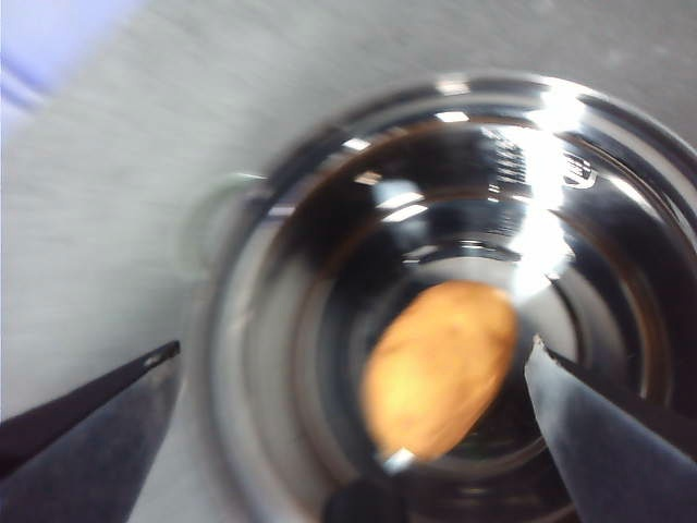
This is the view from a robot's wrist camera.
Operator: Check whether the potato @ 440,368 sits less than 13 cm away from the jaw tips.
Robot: yes
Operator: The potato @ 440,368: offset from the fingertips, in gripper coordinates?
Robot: right by 3.7 cm, down by 5.2 cm, forward by 7.1 cm
